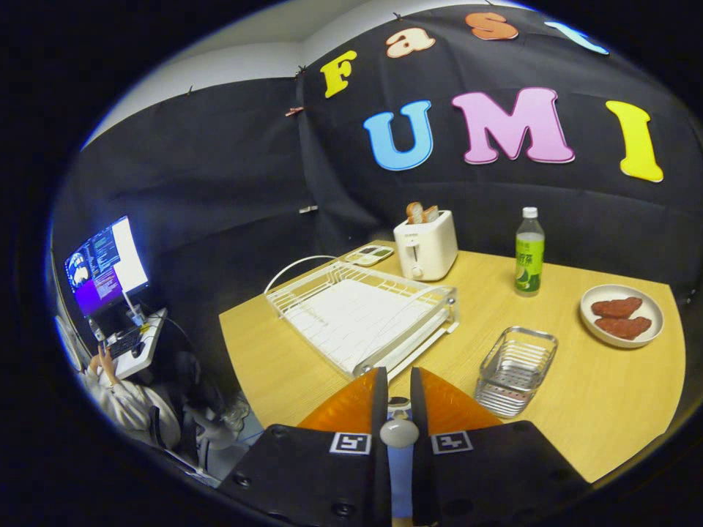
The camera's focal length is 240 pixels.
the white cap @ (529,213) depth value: 35 centimeters
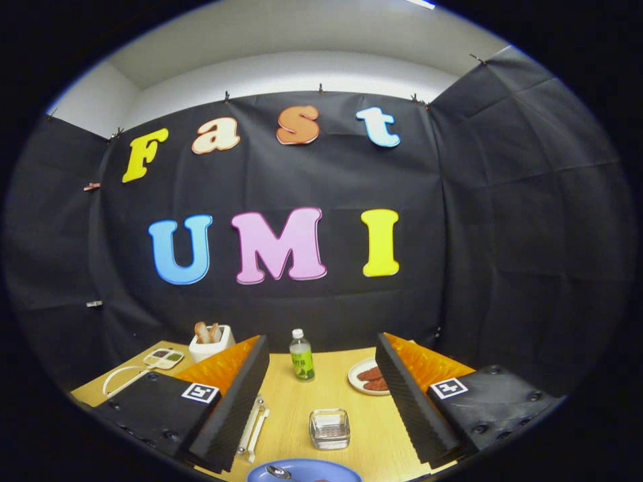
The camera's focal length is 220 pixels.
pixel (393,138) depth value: 89 centimeters
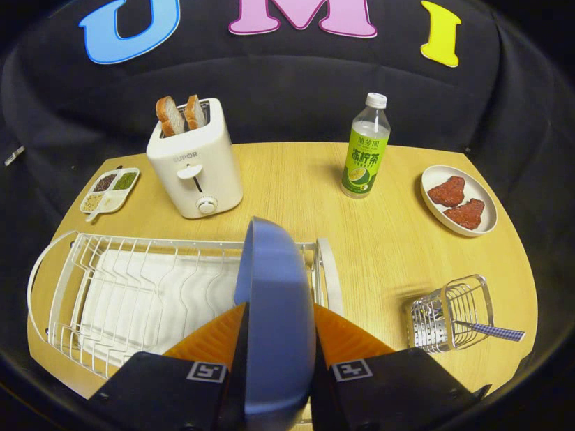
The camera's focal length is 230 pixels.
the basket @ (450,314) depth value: 17 centimeters
